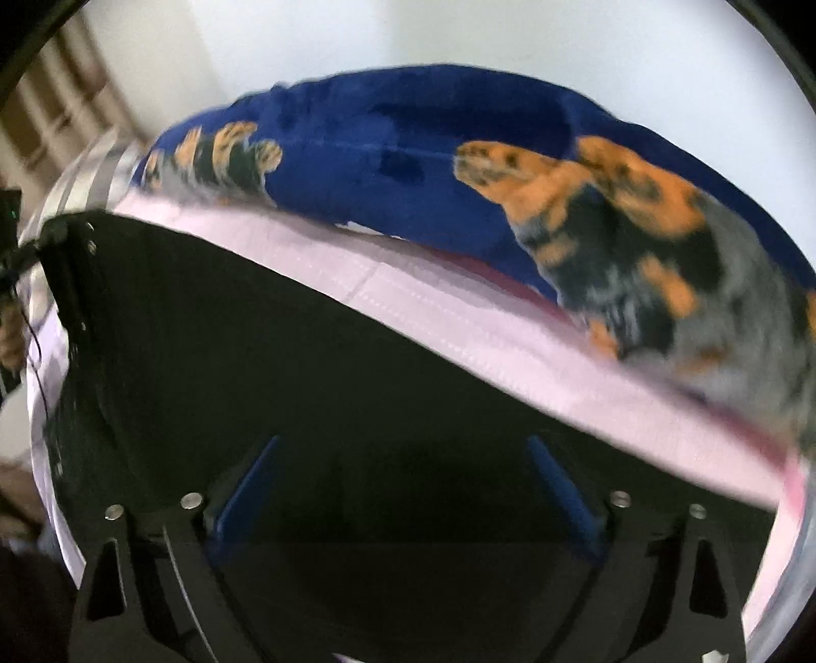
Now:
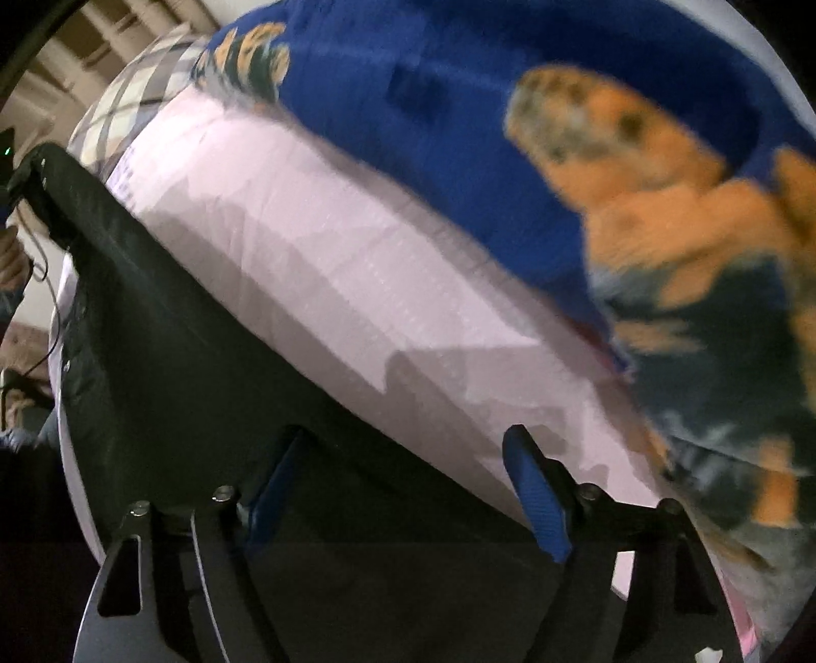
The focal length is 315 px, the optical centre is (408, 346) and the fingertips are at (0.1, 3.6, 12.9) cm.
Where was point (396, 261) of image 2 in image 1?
[383, 288]
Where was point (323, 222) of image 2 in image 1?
[317, 276]
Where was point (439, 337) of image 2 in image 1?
[432, 326]
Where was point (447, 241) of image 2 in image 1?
[414, 267]
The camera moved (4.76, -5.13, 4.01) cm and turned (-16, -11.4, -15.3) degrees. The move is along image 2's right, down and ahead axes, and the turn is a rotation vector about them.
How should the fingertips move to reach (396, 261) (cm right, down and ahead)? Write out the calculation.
Same point in image 1: (383, 288)
Lens distortion: small
Corrected for the turn = (383, 288) rotated by (16, 11.4, 15.3) degrees = (477, 193)
Parallax in x = 477 − 396 = 81 px
Pixels from centre = 477 − 408 = 69 px
Depth = (focal length × move right − pixels from centre × move ahead) ÷ parallax = (315 × 4.76 − 69 × 4.01) ÷ 81 = (1499.4 − 276.69) ÷ 81 = 1222.71 ÷ 81 = 15.1 cm
Right of the camera = (x − centre x) × depth ÷ focal length = (396 − 408) × 15.1 ÷ 315 = -0.6 cm
Down from the camera = (y − centre y) × depth ÷ focal length = (261 − 346) × 15.1 ÷ 315 = -4.1 cm
Offset = (right, down, depth) − fingertips = (-0.6, -4.1, 15.1) − (0.1, 3.6, 12.9) = (-0.7, -7.7, 2.2) cm
Would the fingertips close on that exact spot? no
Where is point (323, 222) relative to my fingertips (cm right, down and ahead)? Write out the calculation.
Same point in image 1: (317, 276)
Lens distortion: small
Corrected for the turn = (317, 276) rotated by (16, 11.4, 15.3) degrees = (411, 164)
Parallax in x = 411 − 323 = 88 px
Pixels from centre = 411 − 408 = 3 px
Depth = (focal length × move right − pixels from centre × move ahead) ÷ parallax = (315 × 4.76 − 3 × 4.01) ÷ 88 = (1499.4 − 12.03) ÷ 88 = 1487.37 ÷ 88 = 16.9 cm
Right of the camera ≈ -5.0 cm
Down from the camera ≈ -7.2 cm
Offset = (right, down, depth) − fingertips = (-5.0, -7.2, 16.9) − (0.1, 3.6, 12.9) = (-5.1, -10.8, 4.0) cm
Would the fingertips close on that exact spot? no
